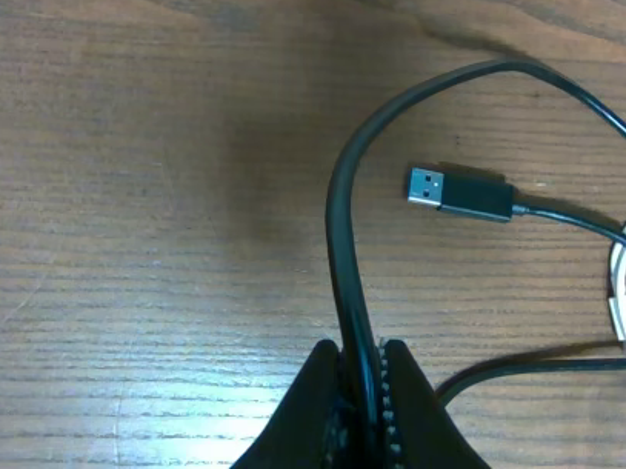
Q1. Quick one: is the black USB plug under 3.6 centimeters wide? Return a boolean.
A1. true

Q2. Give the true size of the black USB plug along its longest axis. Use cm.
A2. roughly 4.0 centimeters

